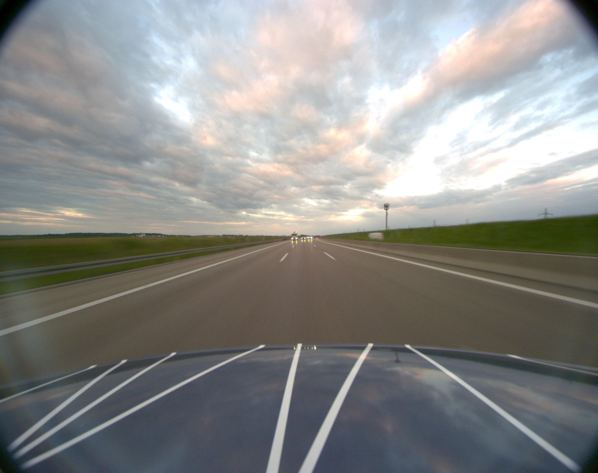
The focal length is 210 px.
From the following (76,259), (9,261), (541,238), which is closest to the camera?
(9,261)

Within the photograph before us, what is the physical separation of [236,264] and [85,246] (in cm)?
870

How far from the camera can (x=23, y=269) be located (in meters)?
8.69

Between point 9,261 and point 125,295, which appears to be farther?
point 9,261

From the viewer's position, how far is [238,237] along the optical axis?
40.1 m

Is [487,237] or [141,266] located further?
[487,237]

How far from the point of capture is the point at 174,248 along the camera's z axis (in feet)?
62.5

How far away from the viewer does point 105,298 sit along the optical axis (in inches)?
246

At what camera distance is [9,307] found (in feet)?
18.5

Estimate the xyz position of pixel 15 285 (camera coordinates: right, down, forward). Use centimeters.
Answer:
(-856, 139, 632)

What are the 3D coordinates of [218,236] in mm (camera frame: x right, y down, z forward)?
(-12341, -369, 31591)

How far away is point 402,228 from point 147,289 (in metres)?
76.4

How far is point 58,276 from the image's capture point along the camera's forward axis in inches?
293

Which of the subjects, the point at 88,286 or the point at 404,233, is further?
the point at 404,233

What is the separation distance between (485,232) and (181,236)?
45.3 metres

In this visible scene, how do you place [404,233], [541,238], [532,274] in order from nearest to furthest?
[532,274]
[541,238]
[404,233]

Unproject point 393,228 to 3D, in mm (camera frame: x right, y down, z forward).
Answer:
(35685, -3778, 79946)

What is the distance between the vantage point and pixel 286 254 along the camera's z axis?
19.4 m

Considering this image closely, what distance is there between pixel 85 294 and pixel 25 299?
1383 millimetres

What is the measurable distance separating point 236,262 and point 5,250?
9.83m

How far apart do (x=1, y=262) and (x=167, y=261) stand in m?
6.66

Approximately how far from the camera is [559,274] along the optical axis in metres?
5.73

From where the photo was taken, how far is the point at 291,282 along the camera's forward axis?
7650mm
